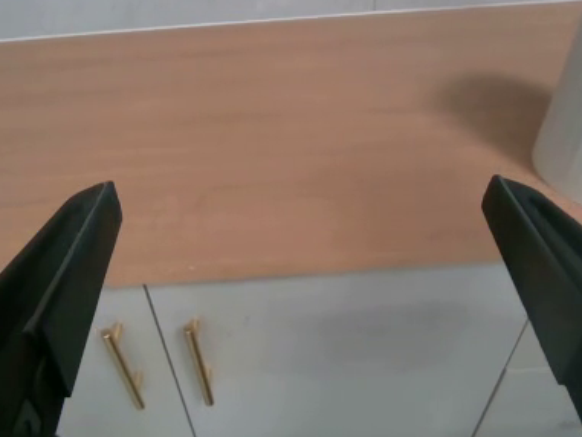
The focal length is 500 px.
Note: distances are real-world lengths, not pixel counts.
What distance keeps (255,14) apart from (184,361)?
0.594m

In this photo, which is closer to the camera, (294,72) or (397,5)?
(294,72)

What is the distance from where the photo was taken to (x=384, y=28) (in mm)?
795

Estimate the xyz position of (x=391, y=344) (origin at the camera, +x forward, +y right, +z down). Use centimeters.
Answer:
(51.8, 10.3, 13.0)

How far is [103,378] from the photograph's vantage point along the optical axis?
0.512 metres

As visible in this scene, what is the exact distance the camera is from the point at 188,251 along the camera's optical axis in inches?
16.73

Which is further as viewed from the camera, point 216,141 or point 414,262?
point 216,141

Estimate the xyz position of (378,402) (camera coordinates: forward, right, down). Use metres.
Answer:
(0.622, 0.107, 0.229)

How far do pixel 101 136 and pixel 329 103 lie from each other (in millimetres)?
276

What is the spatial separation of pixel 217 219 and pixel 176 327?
0.108 meters

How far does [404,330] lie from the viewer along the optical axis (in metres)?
0.500

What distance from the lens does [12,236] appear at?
0.445 meters

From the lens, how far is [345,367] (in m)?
0.546

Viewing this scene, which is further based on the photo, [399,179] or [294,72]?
[294,72]

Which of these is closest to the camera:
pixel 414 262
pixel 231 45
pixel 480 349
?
pixel 414 262

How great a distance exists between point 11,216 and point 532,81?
0.630 metres

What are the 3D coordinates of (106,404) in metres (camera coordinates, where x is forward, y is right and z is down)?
(0.558, -0.214, 0.214)

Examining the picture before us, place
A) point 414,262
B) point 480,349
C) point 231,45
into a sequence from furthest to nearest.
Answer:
point 231,45 > point 480,349 > point 414,262

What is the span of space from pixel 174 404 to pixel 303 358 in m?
0.173

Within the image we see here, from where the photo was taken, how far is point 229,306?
0.437 meters

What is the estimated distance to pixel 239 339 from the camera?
48.2 cm

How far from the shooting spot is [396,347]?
0.525m

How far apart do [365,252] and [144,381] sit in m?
0.286
